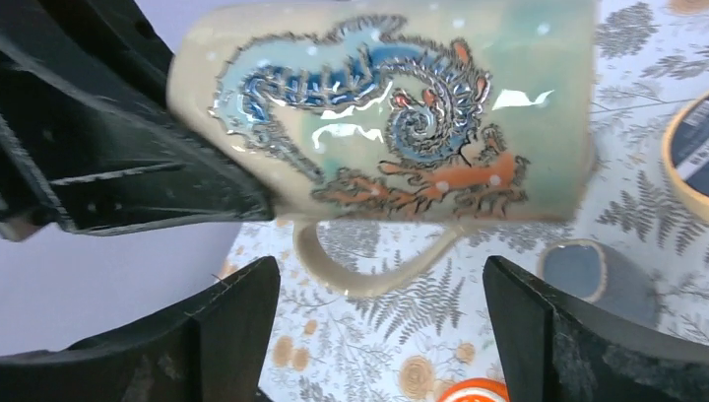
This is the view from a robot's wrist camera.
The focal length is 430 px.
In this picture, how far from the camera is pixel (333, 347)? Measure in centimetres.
~48.8 cm

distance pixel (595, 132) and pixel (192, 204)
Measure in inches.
~13.9 in

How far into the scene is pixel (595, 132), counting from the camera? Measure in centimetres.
~37.1 cm

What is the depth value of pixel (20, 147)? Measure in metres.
~0.149 m

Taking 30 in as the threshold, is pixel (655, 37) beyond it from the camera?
No

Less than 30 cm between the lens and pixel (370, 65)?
Yes

